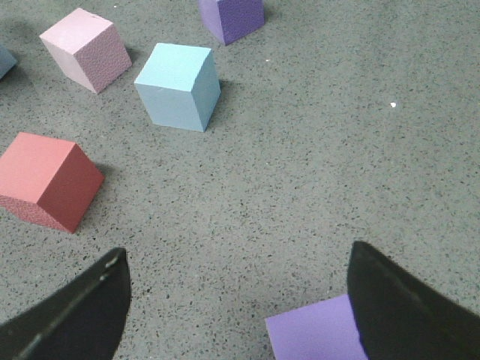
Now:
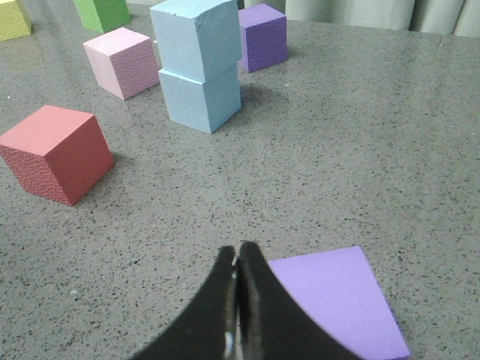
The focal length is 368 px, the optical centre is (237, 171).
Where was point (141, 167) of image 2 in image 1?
[132, 180]
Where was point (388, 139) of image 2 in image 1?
[374, 126]
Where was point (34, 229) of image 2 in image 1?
[42, 263]
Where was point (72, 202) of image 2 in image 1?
[72, 230]
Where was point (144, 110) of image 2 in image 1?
[121, 106]
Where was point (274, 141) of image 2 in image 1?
[262, 137]
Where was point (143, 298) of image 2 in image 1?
[162, 327]
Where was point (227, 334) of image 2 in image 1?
on the gripper
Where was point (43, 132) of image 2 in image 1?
[27, 170]
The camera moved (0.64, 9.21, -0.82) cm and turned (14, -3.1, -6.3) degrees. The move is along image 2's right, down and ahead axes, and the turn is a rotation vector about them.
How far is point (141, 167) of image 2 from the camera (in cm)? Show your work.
Same point in image 1: (132, 180)
Lens distortion: small
Without the rotation = (132, 180) rotated by (-14, 3.1, 6.3) degrees = (145, 260)
Disparity in y = 260 - 167 = 93 px
Pixels from centre = 260 - 171 = 89 px
Depth = (focal length × move down - pixels from centre × move ahead) / disparity = (368 × 9.21 - 89 × (-0.82)) / 93 = (3389.28 - (-72.98)) / 93 = 3462.26 / 93 = 37.2 cm
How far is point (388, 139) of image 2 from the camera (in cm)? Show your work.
Same point in image 1: (374, 126)
Lens distortion: small
Without the rotation = (374, 126) rotated by (-14, 3.1, 6.3) degrees = (397, 233)
Disparity in y = 233 - 139 = 94 px
Pixels from centre = 233 - 171 = 62 px
Depth = (focal length × move down - pixels from centre × move ahead) / disparity = (368 × 9.21 - 62 × (-0.82)) / 94 = (3389.28 - (-50.84)) / 94 = 3440.12 / 94 = 36.6 cm
